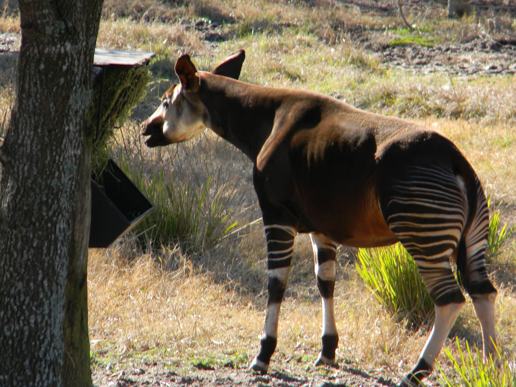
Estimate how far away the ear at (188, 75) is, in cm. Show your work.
Edges: (180, 55), (196, 91)
Real span: about 21.8 cm
Span in pixels = sqrt((196 - 180)^2 + (91 - 55)^2) = 39 px
Focal length: about 4960 px
Distance = focal length * real span / span in pixels = 4960 * 21.8 / 39 = 2772.5 cm
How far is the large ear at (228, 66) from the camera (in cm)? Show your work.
Edges: (242, 48), (232, 78)
Real span: about 17.5 cm
Span in pixels = sqrt((242 - 232)^2 + (78 - 48)^2) = 32 px
Distance = focal length * real span / span in pixels = 4960 * 17.5 / 32 = 2712.5 cm
